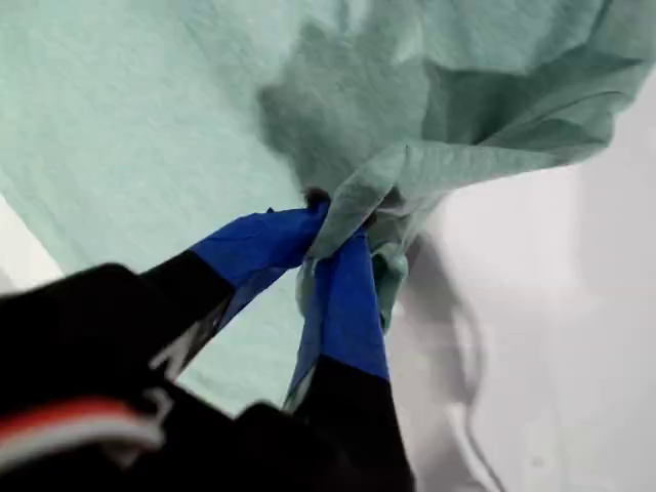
Find the distance between the point at (424, 445) and the camera. 31.6 centimeters
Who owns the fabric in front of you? I can't tell who owns it from a photo.
Camera distance of the point at (145, 256)? 32.0 centimeters
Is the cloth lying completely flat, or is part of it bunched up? Part of it is bunched up and creased where my fingertips are.
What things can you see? I can see a pale green cloth, a white surface, what looks like a pale cord, and my own black gripper with blue-covered fingertips.
Any idea how far the point near (124, 123) is from the point at (536, 277)? 23.2 centimeters
